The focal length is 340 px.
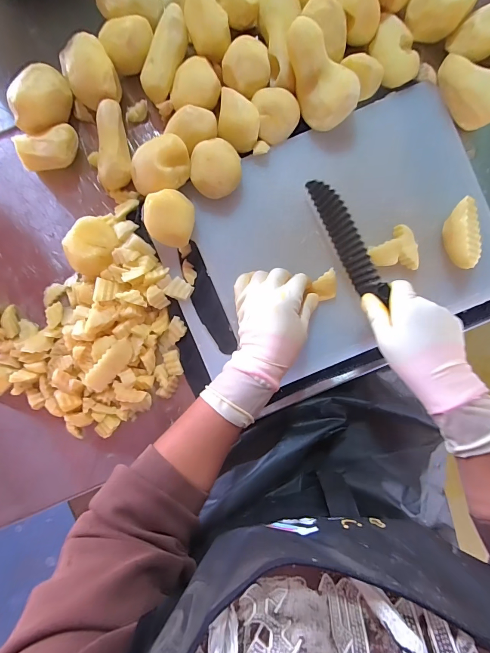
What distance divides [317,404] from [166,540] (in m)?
0.228

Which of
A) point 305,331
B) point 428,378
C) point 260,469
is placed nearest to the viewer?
point 428,378

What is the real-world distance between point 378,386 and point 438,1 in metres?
0.442

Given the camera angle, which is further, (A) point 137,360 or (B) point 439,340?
(A) point 137,360

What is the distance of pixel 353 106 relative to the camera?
378mm

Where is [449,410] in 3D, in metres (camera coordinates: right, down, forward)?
(0.181, 0.074, 0.302)

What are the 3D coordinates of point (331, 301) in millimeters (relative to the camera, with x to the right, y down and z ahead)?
(107, -30, 419)

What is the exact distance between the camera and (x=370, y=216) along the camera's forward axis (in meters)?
0.415

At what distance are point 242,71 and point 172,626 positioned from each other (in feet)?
1.610

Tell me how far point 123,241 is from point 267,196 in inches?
7.06

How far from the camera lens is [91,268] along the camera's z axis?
399mm

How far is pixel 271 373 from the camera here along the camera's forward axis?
34.3 centimetres

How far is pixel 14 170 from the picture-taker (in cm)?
43.2

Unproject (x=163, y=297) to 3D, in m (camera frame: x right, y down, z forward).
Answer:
(-0.098, -0.035, 0.409)

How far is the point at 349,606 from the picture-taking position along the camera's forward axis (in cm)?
21.4

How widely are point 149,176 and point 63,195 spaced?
138 mm

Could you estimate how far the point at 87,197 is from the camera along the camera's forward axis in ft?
1.425

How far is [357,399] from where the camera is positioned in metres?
0.431

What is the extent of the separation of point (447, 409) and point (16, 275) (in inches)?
20.00

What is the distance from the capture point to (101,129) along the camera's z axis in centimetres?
39.5

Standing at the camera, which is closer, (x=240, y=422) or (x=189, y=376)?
(x=240, y=422)

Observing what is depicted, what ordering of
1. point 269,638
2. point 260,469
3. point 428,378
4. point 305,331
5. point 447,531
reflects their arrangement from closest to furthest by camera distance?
point 269,638 < point 428,378 < point 305,331 < point 260,469 < point 447,531

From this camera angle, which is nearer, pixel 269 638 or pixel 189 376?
pixel 269 638
